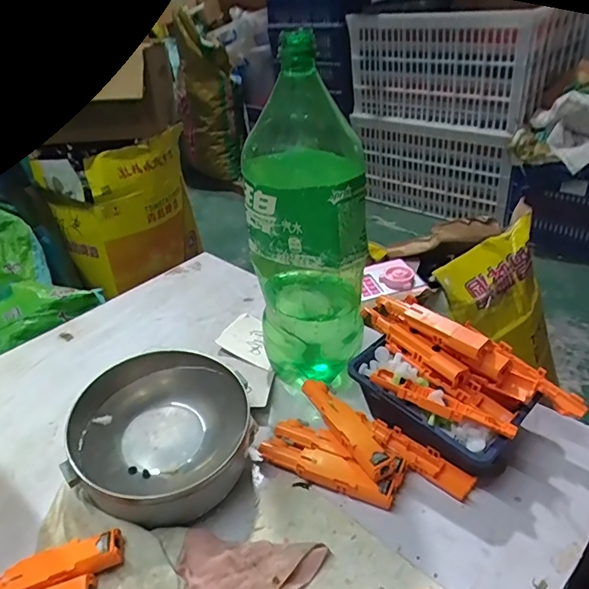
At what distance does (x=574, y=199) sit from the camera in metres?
1.577

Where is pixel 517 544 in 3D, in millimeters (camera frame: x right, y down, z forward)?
(164, 184, 371)

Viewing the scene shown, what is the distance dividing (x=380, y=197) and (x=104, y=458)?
1944 millimetres

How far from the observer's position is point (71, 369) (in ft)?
1.851

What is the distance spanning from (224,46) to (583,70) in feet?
4.410

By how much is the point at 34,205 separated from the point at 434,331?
954 millimetres

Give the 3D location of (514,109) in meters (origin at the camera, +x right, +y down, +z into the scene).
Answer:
(0.670, -0.565, 1.531)

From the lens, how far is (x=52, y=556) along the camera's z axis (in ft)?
1.166

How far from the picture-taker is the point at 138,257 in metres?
1.133

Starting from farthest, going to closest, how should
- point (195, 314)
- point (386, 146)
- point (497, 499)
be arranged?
point (386, 146), point (195, 314), point (497, 499)

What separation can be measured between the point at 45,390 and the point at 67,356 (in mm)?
60

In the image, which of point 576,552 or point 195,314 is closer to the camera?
point 576,552

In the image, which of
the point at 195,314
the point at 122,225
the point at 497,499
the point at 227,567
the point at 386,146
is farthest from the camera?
the point at 386,146

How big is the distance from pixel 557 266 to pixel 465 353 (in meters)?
1.465

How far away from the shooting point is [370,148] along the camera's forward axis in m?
2.020

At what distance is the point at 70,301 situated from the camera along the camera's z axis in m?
0.691

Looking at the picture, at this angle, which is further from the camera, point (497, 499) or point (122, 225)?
point (122, 225)

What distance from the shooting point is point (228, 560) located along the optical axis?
36.3cm

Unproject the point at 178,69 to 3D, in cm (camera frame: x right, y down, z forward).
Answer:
(-48.5, -94.3, 210.4)

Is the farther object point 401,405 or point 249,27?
point 249,27

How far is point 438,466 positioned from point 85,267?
0.937m

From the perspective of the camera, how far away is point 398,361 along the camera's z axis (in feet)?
1.456

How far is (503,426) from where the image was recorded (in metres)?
0.396
